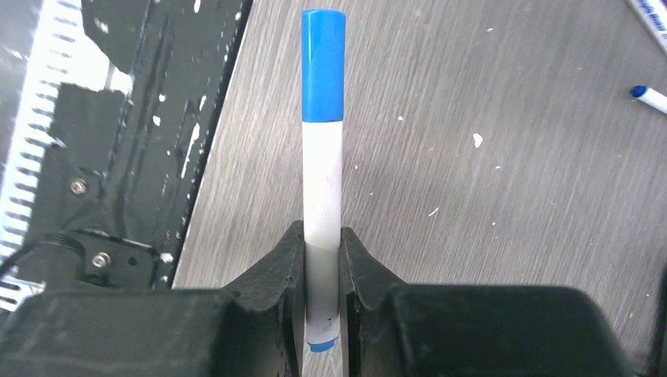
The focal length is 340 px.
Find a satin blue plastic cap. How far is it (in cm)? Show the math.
Position in the image: (323, 67)
Edges: (302, 65), (344, 65)
Size in the image = 344 − 302 = 42 px
Real size ≈ 1.2 cm
Depth = focal length × real size ÷ size in the image = 340 × 1.2 ÷ 42 = 9.7 cm
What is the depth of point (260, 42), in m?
0.244
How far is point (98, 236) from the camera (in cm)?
24.3
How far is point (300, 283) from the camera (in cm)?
10.1
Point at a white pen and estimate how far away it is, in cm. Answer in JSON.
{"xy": [322, 188], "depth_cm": 10.8}
